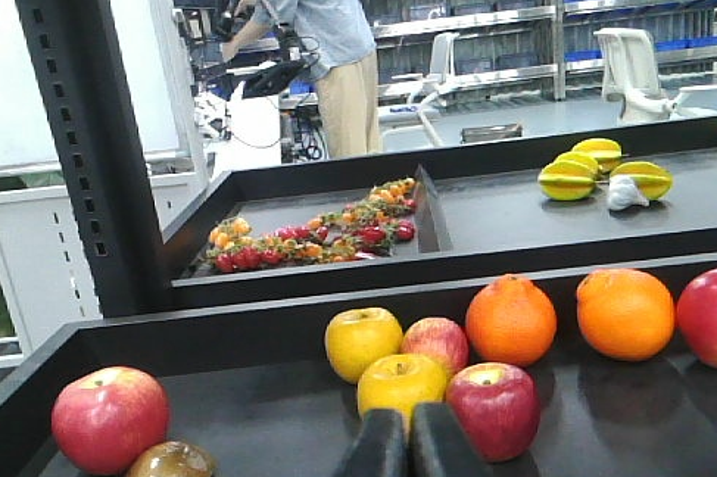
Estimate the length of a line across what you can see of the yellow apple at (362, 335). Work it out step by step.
Physical size ≈ 8.2 cm
Edges: (328, 362), (392, 314)
Size in the image = √((392 - 328)² + (362 - 314)²) = 80 px
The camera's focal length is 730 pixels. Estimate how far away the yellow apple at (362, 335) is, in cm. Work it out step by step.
Depth = focal length · physical size / size in the image = 730 · 8.2 / 80 = 74.8 cm
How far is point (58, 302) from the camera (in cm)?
159.7
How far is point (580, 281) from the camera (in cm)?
81.1
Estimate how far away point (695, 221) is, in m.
1.138
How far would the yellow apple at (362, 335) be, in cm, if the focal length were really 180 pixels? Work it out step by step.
Depth = focal length · physical size / size in the image = 180 · 8.2 / 80 = 18.4 cm
